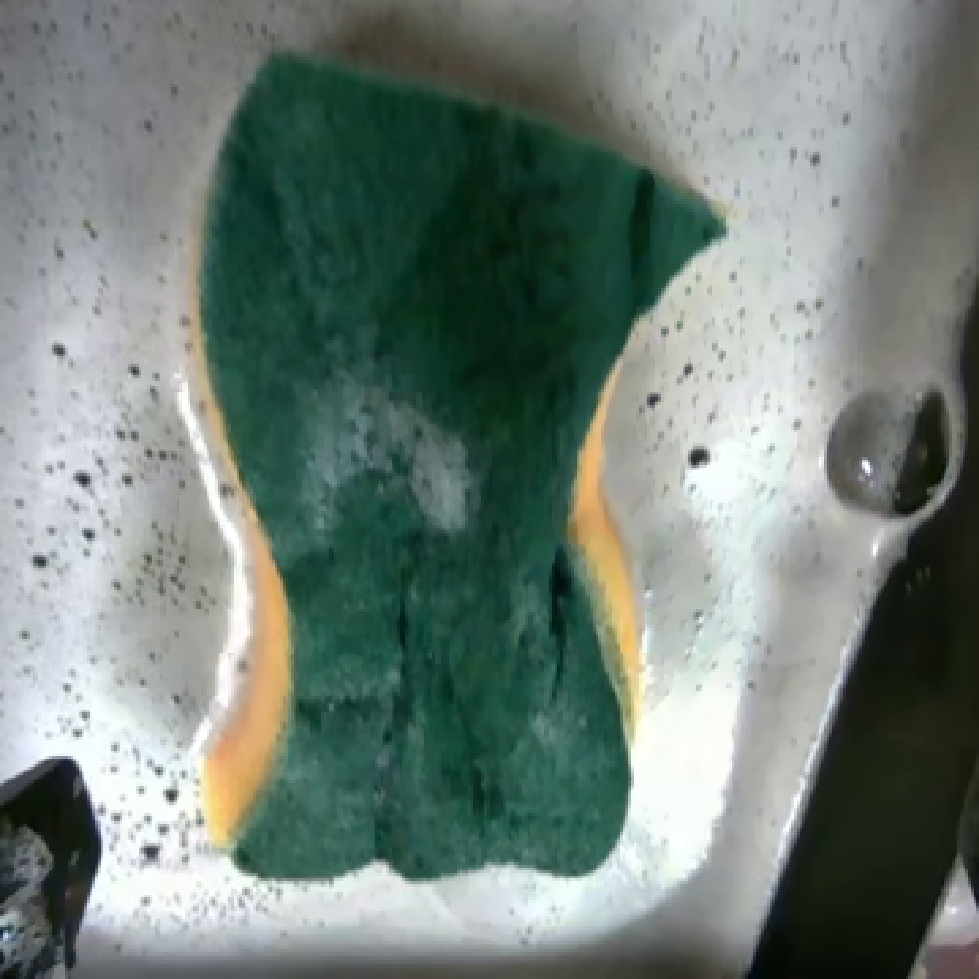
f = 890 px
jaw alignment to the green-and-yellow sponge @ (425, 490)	left: 0.6 in; up: 0.7 in
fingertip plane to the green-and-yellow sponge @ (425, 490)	1.5 in
